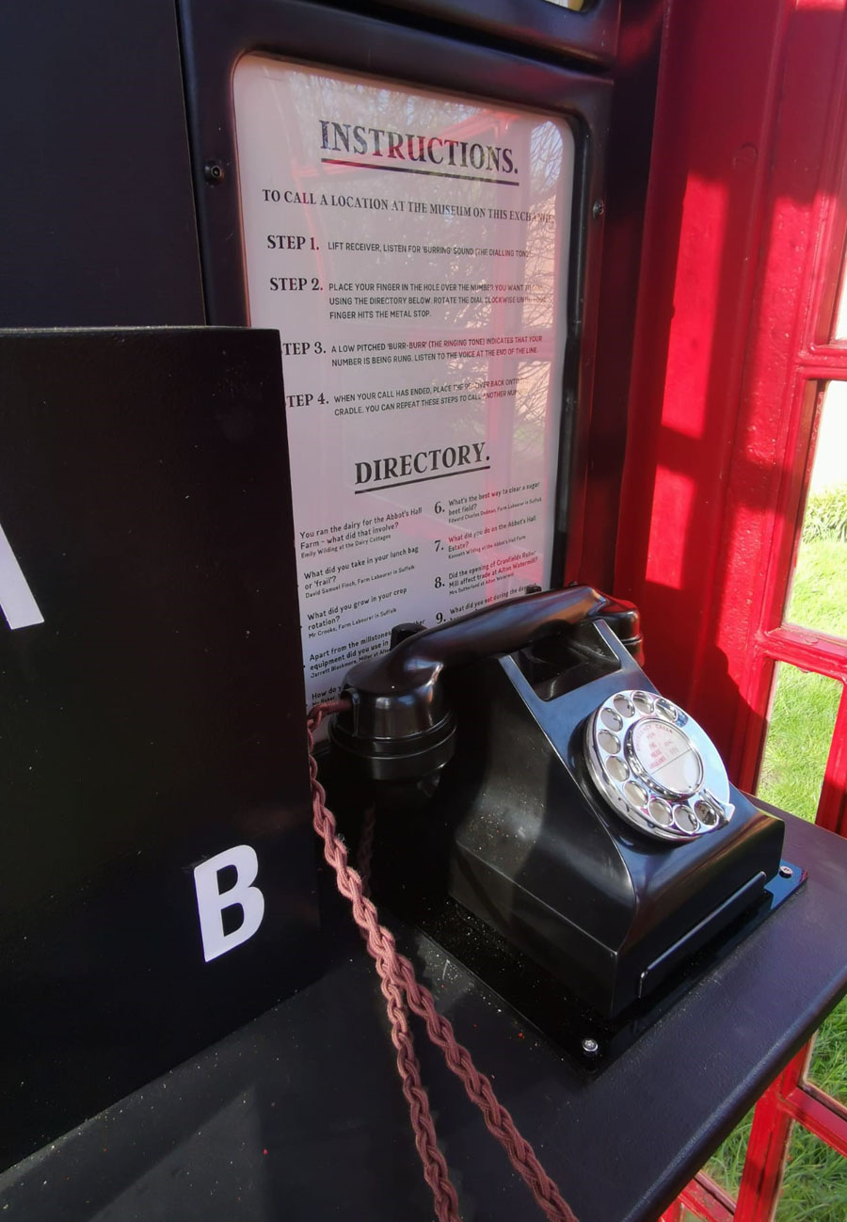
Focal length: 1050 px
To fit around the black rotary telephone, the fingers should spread 204 mm.
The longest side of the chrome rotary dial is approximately 81 mm.
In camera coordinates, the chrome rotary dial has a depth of 495 mm.
